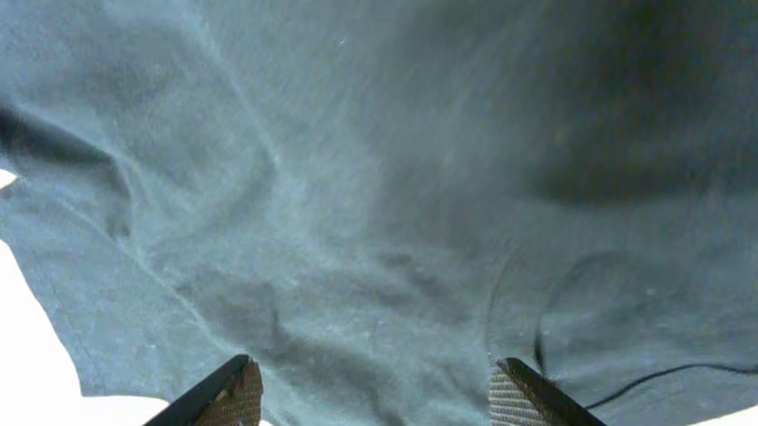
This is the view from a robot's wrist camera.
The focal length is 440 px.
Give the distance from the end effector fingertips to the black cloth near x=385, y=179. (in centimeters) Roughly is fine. Estimated at 9 cm.
